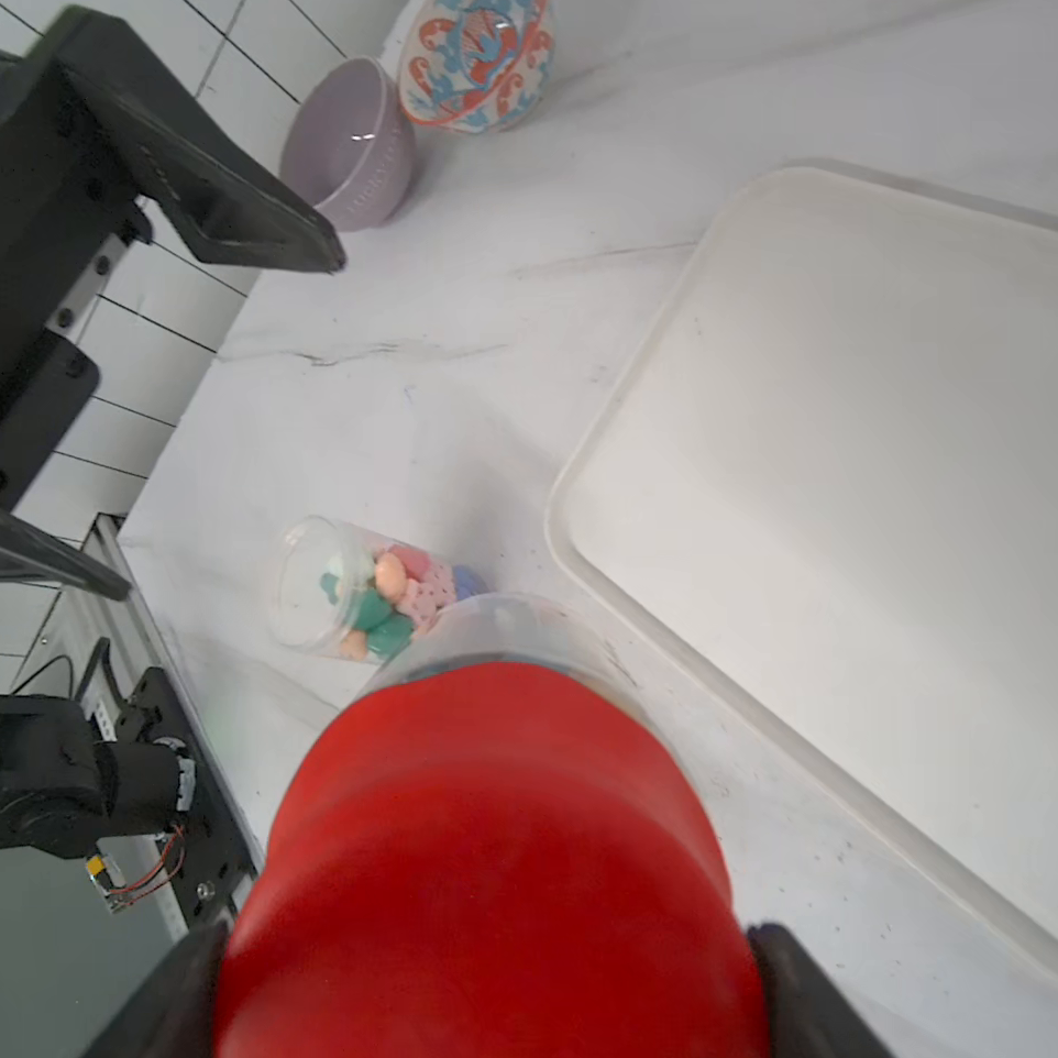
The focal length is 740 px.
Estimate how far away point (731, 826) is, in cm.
32.9
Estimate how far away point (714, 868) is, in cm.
9.3
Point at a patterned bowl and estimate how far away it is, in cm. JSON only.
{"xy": [474, 63], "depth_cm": 52.3}
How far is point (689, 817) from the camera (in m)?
0.097
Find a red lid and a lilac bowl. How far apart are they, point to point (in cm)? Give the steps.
Red lid: at (488, 1006), depth ≈ 7.8 cm
Lilac bowl: at (342, 109), depth ≈ 55.7 cm
Difference across the image ≈ 36.9 cm
Depth difference = 55.7 - 7.8 = 47.9 cm
Distance = √(difference across the image² + depth difference²) = √(36.9² + 47.9²) = 60.5 cm
